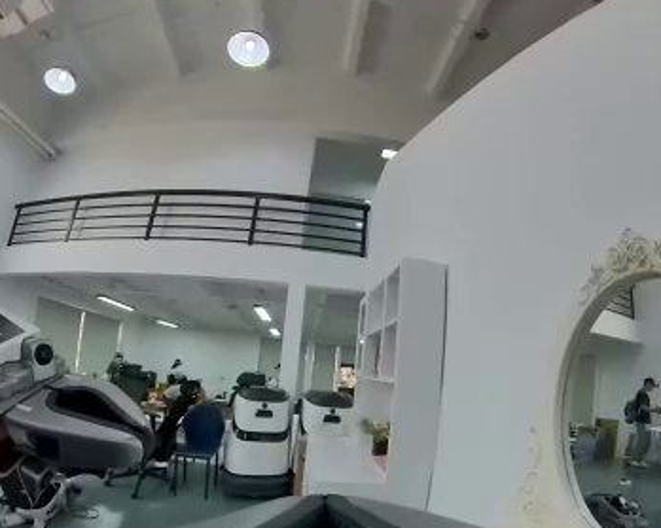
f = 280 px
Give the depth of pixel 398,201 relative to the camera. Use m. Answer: Roughly 2.814 metres from the viewpoint.
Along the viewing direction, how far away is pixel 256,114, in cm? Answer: Pixel 256,114 sits about 479.4 centimetres away.
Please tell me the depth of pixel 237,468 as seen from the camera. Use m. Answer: Its depth is about 2.162 metres.
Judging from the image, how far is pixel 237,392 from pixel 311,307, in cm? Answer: That's roughly 232.6 centimetres.
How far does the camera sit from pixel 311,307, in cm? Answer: Maybe 471.5 centimetres.
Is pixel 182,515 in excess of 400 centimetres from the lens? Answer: no
